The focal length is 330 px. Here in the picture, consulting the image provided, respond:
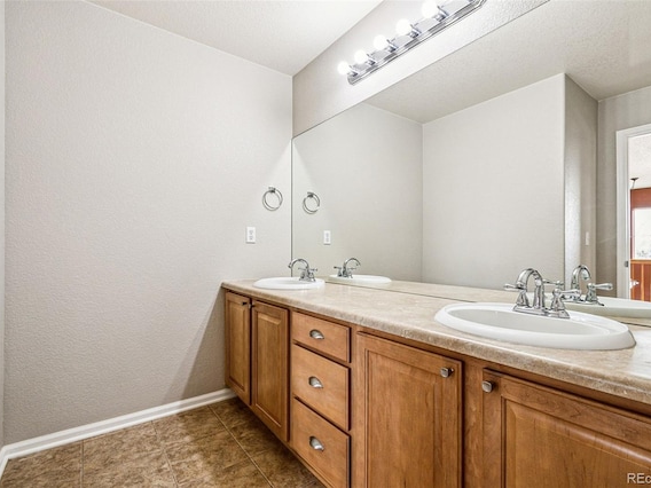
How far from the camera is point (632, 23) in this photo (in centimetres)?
100

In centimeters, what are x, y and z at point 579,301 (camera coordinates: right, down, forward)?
(85, 19, 108)

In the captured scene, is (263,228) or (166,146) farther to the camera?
(263,228)

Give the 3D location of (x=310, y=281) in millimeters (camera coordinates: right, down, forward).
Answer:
(-98, 243, 2158)

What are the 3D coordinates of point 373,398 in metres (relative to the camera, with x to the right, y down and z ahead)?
(0.16, 0.51, 1.09)

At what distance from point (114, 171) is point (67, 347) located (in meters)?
0.99

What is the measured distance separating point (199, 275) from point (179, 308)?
241 millimetres

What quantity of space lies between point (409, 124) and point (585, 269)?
1.04 meters

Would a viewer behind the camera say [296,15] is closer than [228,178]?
Yes

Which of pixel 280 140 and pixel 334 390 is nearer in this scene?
pixel 334 390

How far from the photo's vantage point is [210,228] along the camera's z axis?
2.25m

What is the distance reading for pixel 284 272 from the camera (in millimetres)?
2588

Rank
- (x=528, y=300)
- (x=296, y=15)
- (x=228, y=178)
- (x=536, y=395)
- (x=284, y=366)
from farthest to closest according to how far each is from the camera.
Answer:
(x=228, y=178)
(x=296, y=15)
(x=284, y=366)
(x=528, y=300)
(x=536, y=395)

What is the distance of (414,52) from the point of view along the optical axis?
1.67 meters

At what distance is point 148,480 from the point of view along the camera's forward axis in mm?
1491

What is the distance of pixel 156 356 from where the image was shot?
2.06m

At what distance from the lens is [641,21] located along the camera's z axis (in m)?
0.98

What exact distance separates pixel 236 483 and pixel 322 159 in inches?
75.9

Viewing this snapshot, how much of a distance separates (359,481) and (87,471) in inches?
52.0

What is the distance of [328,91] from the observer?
7.47 ft

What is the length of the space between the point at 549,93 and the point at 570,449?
1.15 metres

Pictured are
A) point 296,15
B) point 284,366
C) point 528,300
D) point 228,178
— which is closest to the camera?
point 528,300

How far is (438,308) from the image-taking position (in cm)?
121
